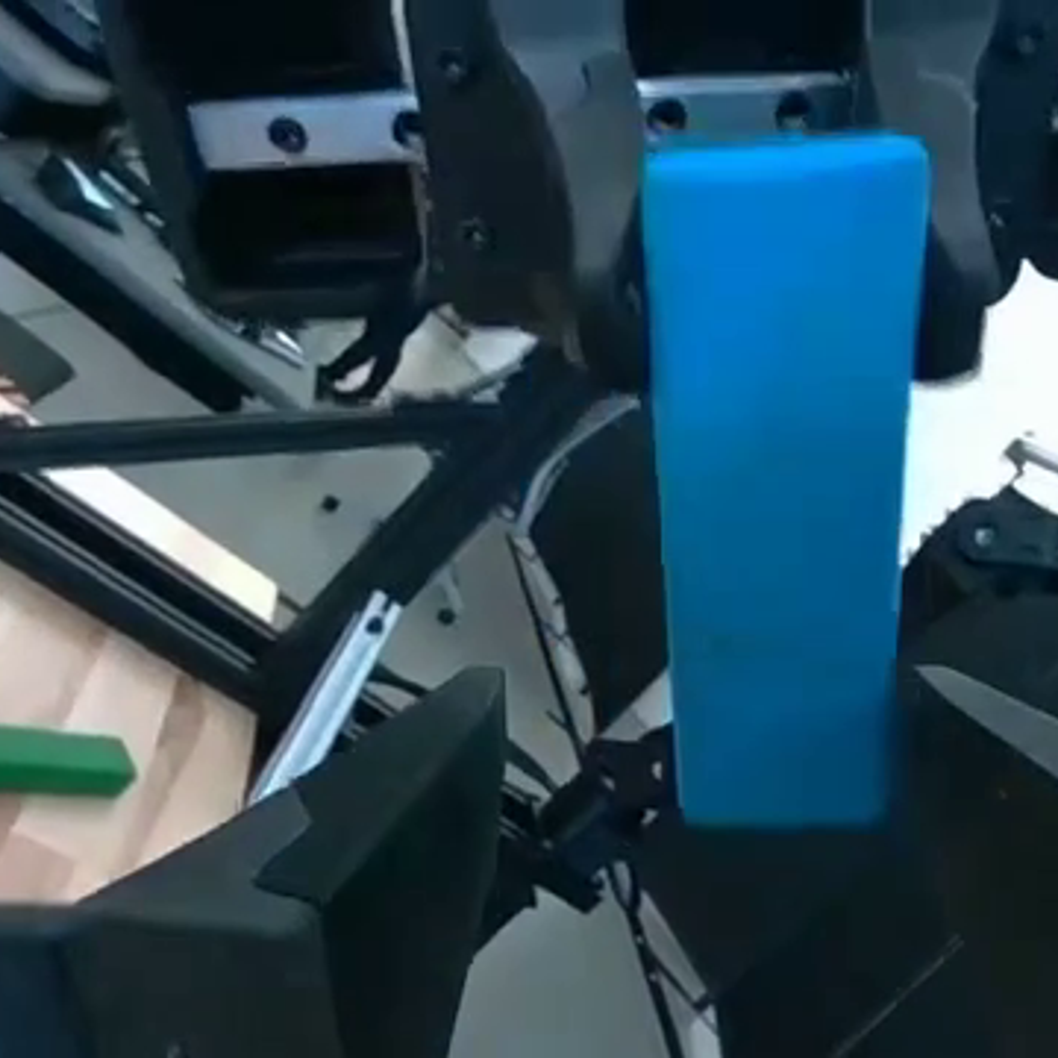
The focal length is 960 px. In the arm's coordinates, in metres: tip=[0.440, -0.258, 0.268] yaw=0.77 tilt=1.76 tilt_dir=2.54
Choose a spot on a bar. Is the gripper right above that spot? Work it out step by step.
Bar: at (783, 468)
Where the gripper would land: below the picture
Error right in the picture ≈ -0.016 m
Error up in the picture ≈ -0.018 m (measured parallel to the ground, though from here the point appears above the landing spot)
Picture right, in the arm's axes = (cos(yaw), sin(yaw)) = (cos(0.77), sin(0.77)) = (0.718, 0.696)
Picture up, in the arm's axes = (-sin(yaw), cos(yaw)) = (-0.696, 0.718)
Move = error right × picture right + error up × picture up = -0.016 × (0.718, 0.696) + (-0.018) × (-0.696, 0.718) = (0.001, -0.024) m
Goal = tip + move = (0.440, -0.258) + (0.001, -0.024) = (0.441, -0.282) m
Length of the move = √(0.001² + (-0.024)²) = 0.024 m
Lined up (within 0.02 m)? 0.024 ≥ 0.02, so no
